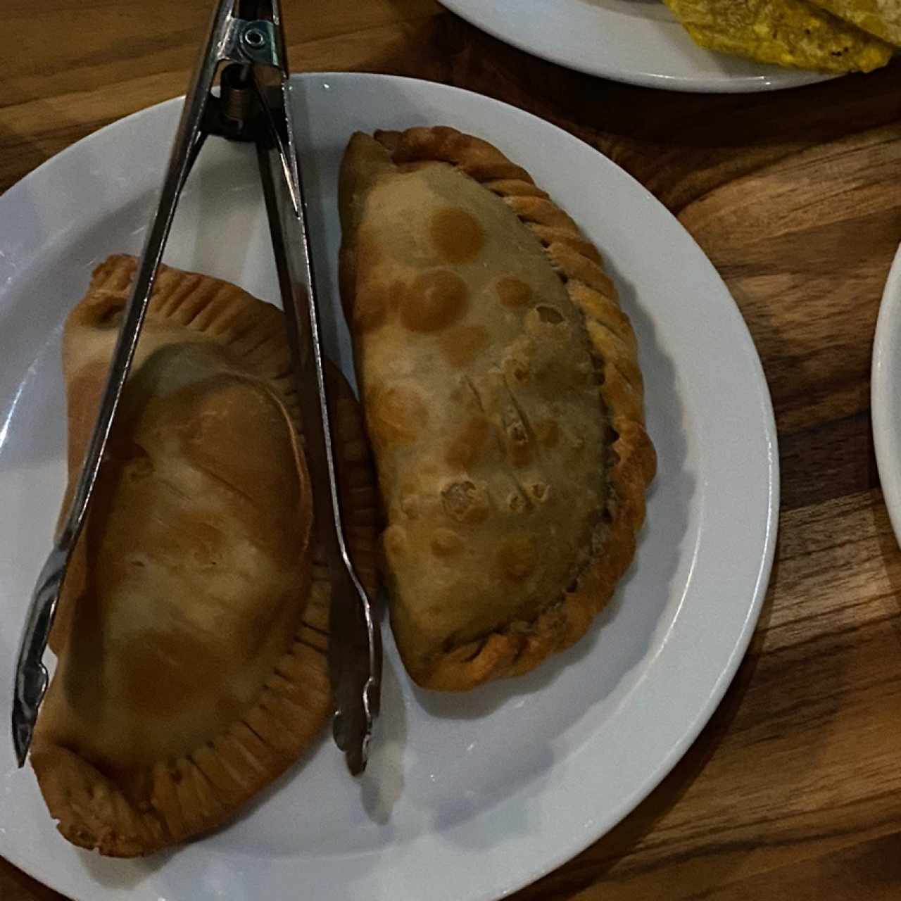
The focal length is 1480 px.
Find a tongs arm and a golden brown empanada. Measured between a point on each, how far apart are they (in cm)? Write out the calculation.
Tongs arm: at (316, 424), depth ≈ 39.5 cm
Golden brown empanada: at (189, 571), depth ≈ 37.7 cm
Gap across the image ≈ 4.9 cm
Depth gap = 39.5 - 37.7 = 1.8 cm
Distance = sqrt(gap across the image^2 + depth gap^2) = sqrt(4.9^2 + 1.8^2) = 5.2 cm
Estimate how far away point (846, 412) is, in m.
0.434
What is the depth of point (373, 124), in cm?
43.3
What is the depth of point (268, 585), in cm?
38.3
